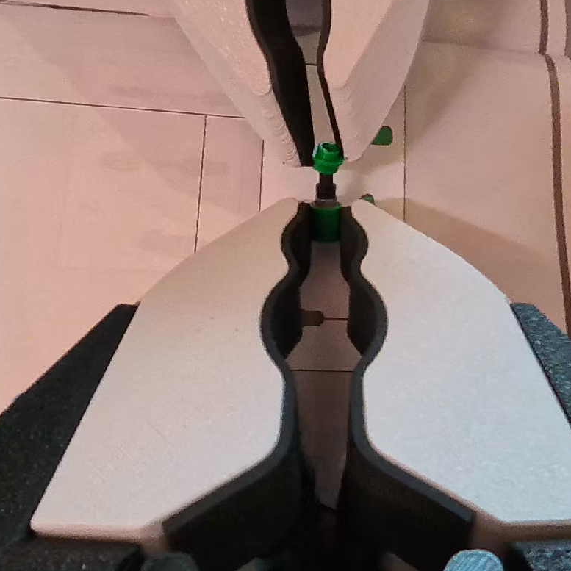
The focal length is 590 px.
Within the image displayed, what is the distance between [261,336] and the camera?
9.0 cm

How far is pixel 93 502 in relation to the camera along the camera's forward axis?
70 millimetres

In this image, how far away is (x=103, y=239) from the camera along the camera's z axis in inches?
5.57

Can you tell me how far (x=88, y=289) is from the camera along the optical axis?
0.14 meters

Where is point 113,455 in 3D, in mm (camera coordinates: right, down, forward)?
(-21, 20, 75)

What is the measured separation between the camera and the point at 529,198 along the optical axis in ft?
0.49

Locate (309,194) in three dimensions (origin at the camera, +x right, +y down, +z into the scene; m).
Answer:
(0.007, -0.024, 0.146)

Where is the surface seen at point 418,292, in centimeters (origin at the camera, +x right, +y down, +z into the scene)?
(2.2, 0.1, 9.7)

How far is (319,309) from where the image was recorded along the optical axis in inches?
5.52

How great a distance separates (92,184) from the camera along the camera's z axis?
0.14 meters

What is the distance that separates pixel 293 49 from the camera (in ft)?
0.40

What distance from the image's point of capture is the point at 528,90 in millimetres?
156
